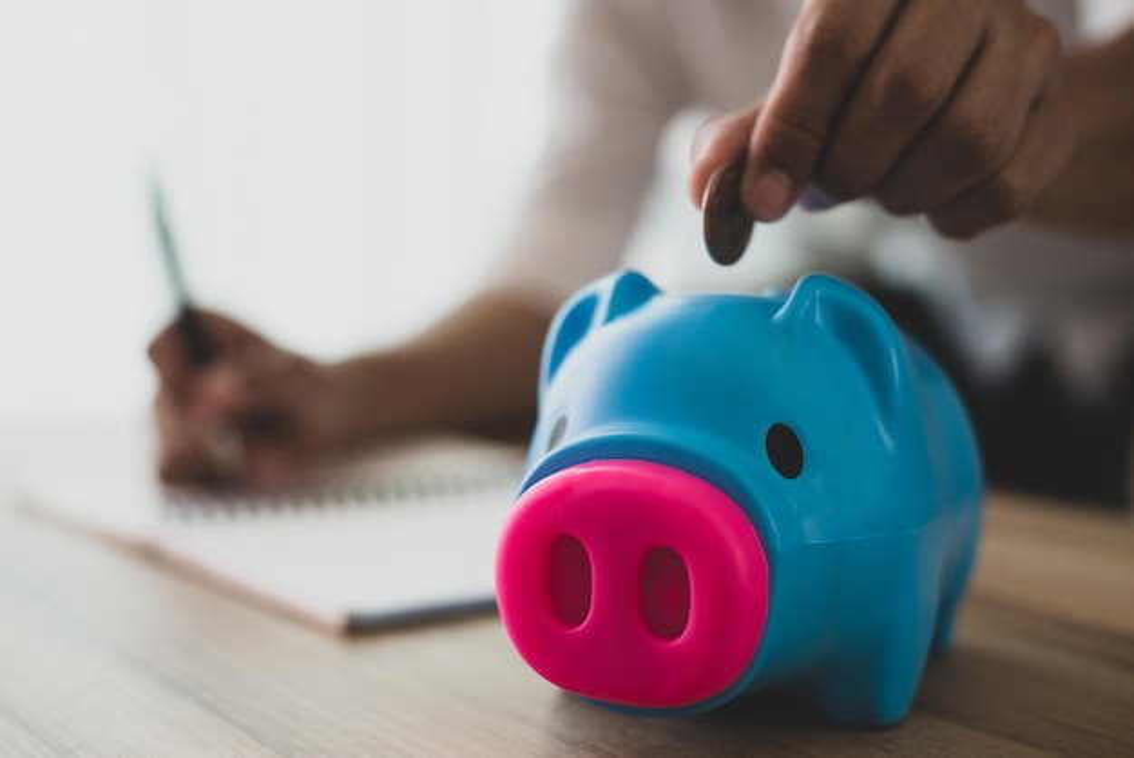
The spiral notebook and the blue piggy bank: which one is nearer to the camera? the blue piggy bank
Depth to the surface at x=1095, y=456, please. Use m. 1.020 m
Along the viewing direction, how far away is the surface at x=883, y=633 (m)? 0.475 m
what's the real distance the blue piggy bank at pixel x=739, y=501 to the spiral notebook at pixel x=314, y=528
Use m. 0.279 m
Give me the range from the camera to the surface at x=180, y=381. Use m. 0.851 m
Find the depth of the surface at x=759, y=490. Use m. 0.447 m
